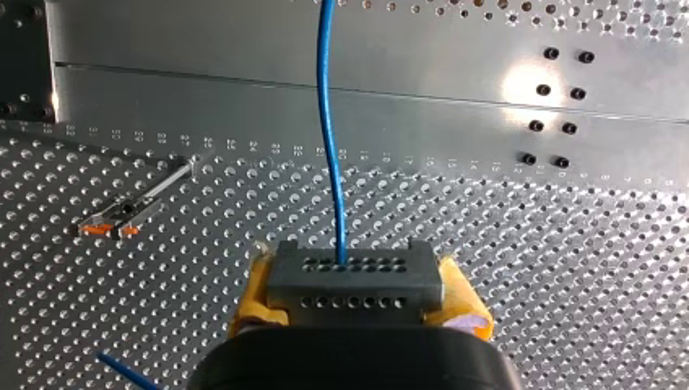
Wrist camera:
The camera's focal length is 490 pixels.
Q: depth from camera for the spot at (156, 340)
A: 498 millimetres
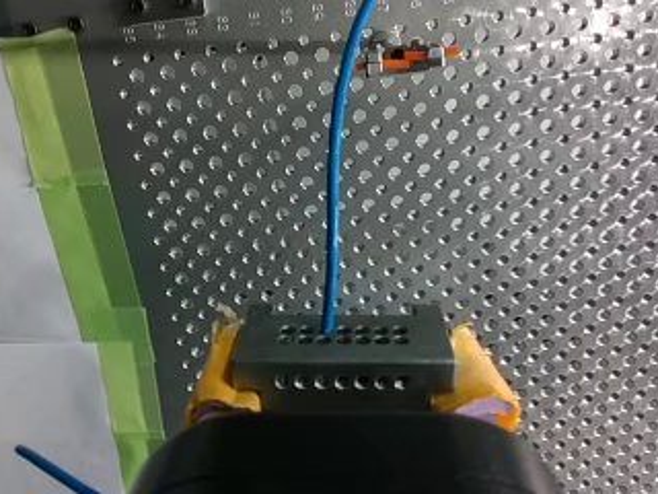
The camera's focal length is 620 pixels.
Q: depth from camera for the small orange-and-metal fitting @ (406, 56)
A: 244 millimetres
